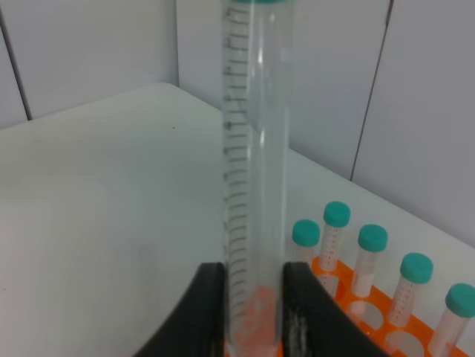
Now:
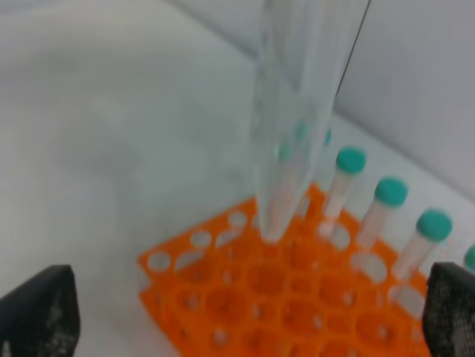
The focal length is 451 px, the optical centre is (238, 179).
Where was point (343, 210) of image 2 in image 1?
[373, 289]
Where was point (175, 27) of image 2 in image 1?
[197, 117]
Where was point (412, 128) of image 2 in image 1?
[434, 196]
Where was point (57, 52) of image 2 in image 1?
[90, 151]
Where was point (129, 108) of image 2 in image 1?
[157, 198]
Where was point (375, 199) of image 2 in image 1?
[403, 277]
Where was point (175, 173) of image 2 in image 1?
[204, 259]
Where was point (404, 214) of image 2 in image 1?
[437, 285]
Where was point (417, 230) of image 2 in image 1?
[448, 306]
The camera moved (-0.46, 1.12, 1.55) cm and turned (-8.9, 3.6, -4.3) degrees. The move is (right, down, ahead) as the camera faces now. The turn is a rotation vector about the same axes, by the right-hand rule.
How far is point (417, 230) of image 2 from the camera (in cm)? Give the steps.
Same point in image 1: (448, 306)
Lens distortion: small
With the camera's turn undone = (448, 306) rotated by (8.9, -3.6, 4.3) degrees = (401, 244)
Disparity in x = 401 - 417 = -16 px
Pixels from centre = 401 - 238 = 163 px
Depth = (focal length · move right - pixels from centre · move ahead) / disparity = (451 · (-0.46) - 163 · 1.55) / (-16) = (-207.46 - 252.65) / (-16) = -460.11 / (-16) = 28.8 cm
